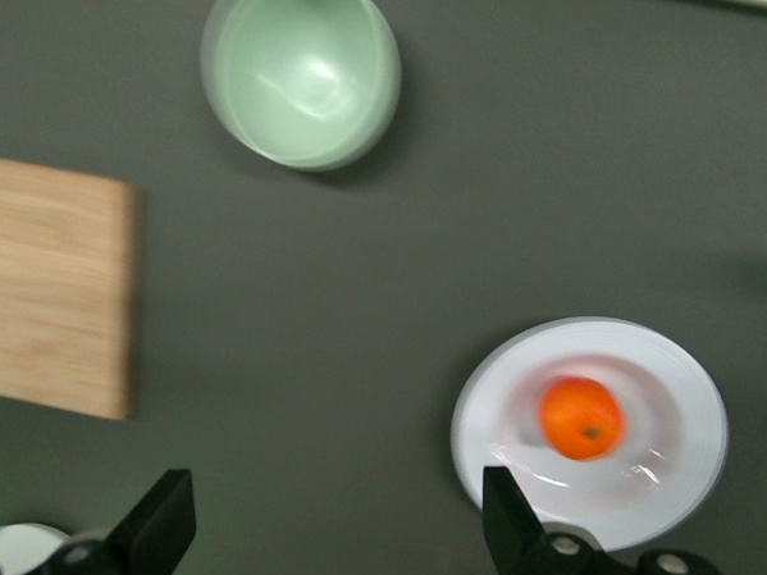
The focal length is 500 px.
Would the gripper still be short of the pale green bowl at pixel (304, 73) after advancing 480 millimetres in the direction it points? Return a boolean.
false
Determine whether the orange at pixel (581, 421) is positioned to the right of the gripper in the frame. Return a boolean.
true
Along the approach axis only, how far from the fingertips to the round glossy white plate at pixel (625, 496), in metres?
approximately 0.280 metres
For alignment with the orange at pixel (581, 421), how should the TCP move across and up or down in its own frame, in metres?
0.180 metres to the right, then 0.047 metres down
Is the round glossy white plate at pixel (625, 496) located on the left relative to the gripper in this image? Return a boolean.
false
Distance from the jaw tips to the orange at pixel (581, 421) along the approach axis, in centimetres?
approximately 23.2 centimetres
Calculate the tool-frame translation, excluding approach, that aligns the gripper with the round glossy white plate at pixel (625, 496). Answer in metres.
0.244 metres to the right, then 0.132 metres down
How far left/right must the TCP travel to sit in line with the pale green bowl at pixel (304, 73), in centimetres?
4.5 centimetres to the left
